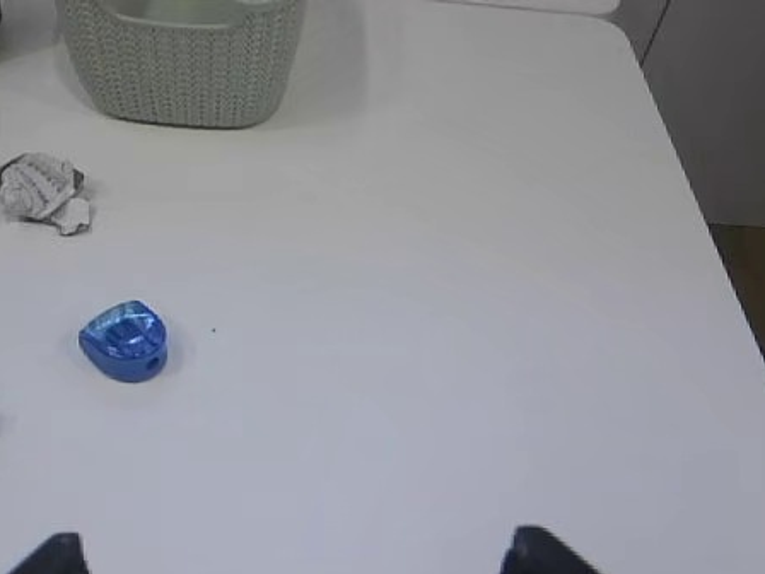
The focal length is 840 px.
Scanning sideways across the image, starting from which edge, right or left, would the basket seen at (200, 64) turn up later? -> right
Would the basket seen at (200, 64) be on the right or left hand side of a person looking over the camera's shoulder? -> left
